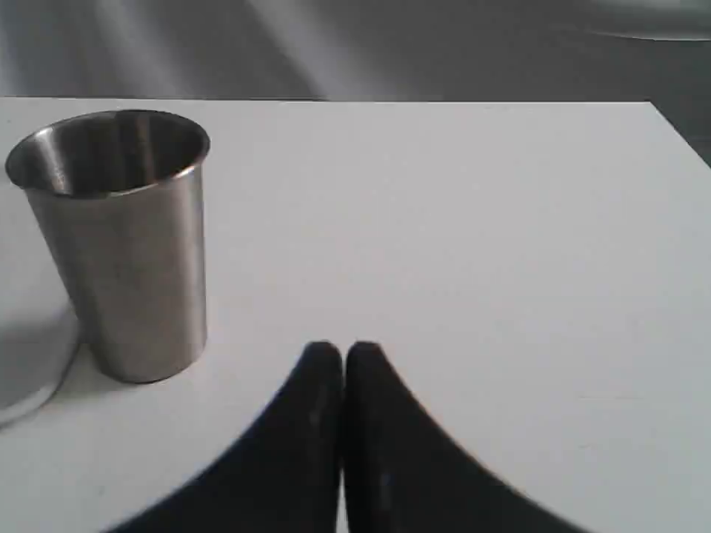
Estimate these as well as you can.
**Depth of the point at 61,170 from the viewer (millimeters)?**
336 millimeters

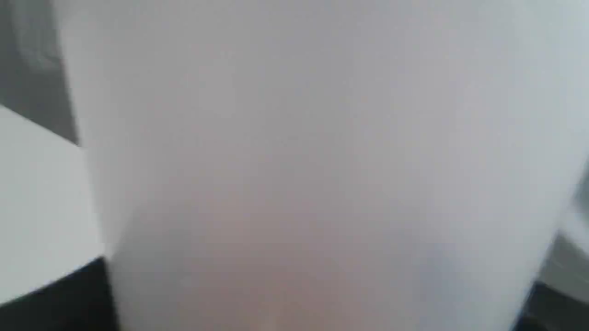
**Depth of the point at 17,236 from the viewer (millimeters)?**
530 millimeters

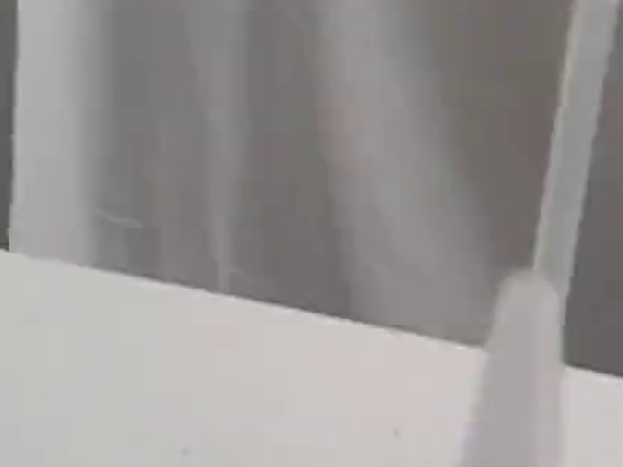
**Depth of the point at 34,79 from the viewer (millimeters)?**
1031 millimeters

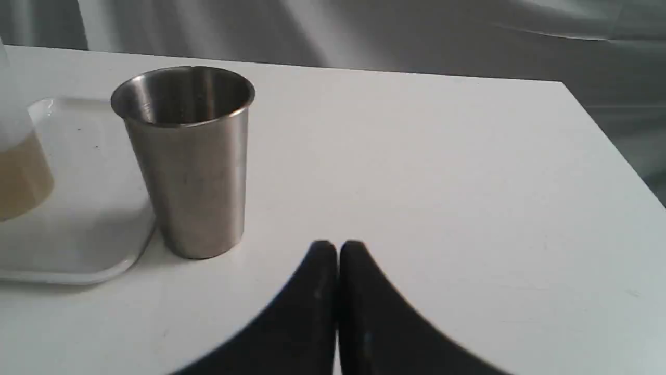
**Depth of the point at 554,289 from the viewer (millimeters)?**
359 millimeters

